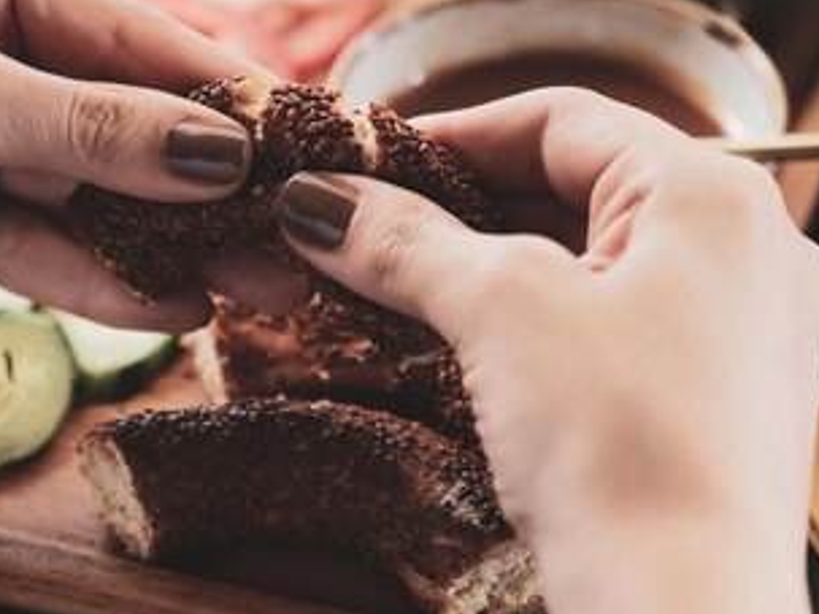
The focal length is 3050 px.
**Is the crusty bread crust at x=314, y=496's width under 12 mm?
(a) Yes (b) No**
b

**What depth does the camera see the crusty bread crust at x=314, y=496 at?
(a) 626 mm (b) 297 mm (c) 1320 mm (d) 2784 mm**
a

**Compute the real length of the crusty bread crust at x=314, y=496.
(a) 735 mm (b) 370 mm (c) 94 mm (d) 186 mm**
c

